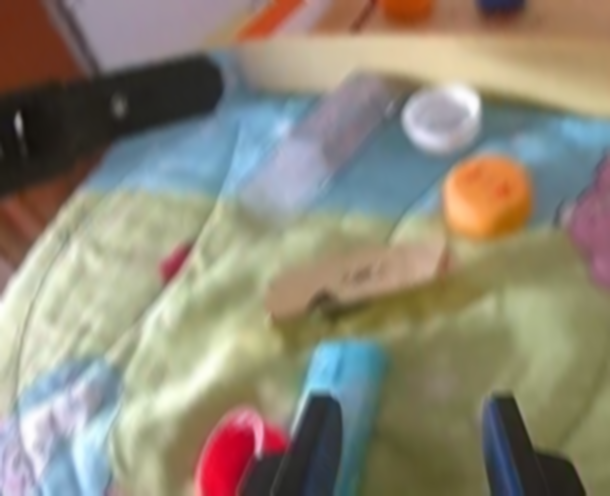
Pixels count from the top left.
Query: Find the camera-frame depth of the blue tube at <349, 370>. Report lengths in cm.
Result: 14.9 cm
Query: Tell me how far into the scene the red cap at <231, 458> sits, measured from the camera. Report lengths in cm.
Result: 14.8 cm
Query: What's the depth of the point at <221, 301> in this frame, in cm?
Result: 19.5 cm
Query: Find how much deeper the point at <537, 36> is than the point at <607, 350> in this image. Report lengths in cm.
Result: 10.3 cm
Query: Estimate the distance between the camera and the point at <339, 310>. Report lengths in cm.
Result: 16.8 cm
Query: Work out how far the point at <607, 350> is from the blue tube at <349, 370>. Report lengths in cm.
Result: 7.4 cm
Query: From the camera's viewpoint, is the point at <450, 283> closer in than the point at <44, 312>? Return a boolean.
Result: true
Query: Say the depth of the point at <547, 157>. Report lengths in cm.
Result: 18.6 cm
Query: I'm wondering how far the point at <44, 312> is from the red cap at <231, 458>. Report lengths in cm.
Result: 13.4 cm
